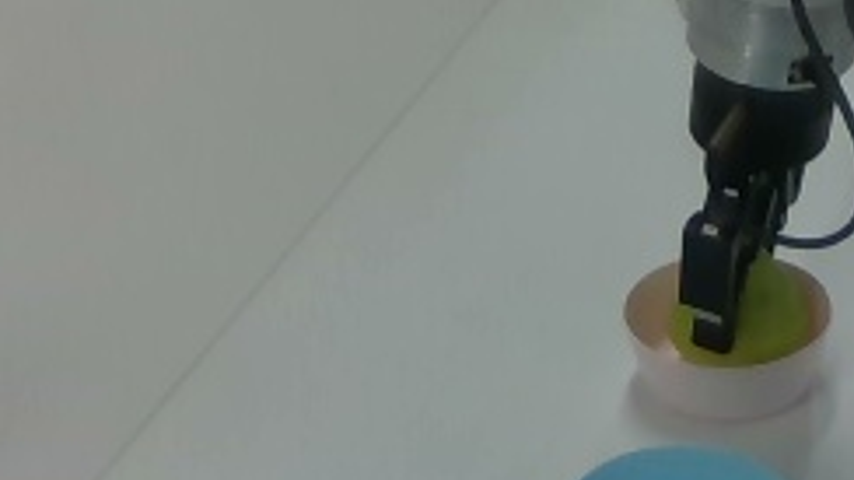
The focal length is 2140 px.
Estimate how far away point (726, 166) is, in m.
1.08
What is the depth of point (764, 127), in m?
1.06
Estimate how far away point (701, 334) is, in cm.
115.0
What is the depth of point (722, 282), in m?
1.09
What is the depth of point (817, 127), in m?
1.07
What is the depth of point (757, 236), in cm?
111.5
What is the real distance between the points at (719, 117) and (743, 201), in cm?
4.8
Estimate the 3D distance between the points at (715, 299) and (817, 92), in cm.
11.9
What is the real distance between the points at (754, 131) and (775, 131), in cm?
1.0
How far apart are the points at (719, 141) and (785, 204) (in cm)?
8.9
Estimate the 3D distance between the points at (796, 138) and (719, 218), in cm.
5.6
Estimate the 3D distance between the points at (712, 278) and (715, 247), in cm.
2.3
